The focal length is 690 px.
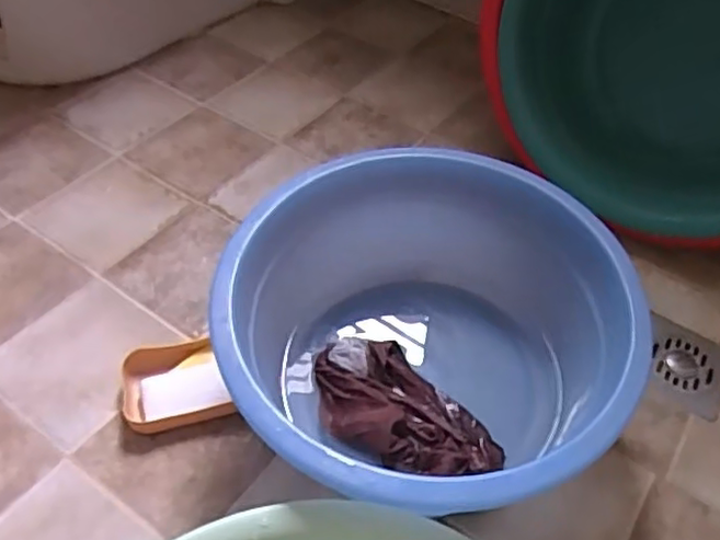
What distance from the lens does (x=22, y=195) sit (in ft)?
2.872

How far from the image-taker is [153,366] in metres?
0.699

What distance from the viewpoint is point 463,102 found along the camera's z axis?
1.053 m

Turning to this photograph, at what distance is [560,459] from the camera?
1.596 feet

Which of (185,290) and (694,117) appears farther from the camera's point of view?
(694,117)

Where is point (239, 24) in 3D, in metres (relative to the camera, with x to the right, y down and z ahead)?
(-0.194, -0.402, 1.101)

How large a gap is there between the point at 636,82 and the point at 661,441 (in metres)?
0.575

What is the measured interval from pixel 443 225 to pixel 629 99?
0.494m

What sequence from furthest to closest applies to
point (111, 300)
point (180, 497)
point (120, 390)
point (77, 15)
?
point (77, 15)
point (111, 300)
point (120, 390)
point (180, 497)

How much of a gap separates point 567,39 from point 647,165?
0.241 metres

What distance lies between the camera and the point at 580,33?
979mm

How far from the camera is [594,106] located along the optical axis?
104.4 centimetres

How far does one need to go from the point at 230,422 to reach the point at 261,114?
494 mm

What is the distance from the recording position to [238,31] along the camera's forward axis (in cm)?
110.0

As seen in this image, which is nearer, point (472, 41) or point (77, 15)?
point (77, 15)

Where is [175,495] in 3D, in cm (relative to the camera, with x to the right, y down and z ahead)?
(-15.7, 19.2, 64.0)

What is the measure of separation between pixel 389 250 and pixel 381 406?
0.180 metres

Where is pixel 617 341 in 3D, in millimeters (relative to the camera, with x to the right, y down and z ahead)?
(239, 64, 624)

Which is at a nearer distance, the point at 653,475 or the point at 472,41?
the point at 653,475

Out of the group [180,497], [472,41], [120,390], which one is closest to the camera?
[180,497]

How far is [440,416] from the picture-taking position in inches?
25.69

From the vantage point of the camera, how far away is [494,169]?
683mm

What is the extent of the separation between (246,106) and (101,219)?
10.96 inches
